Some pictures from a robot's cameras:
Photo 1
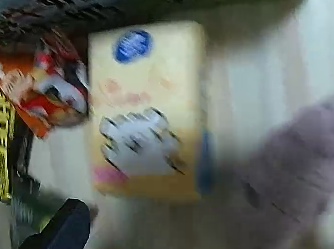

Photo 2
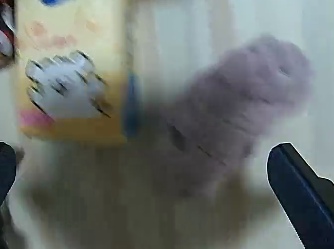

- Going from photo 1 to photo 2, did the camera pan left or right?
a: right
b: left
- a
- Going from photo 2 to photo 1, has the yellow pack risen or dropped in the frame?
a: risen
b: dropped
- b
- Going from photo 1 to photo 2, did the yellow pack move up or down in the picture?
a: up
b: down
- a
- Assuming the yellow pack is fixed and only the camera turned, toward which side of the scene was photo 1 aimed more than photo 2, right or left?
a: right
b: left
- b
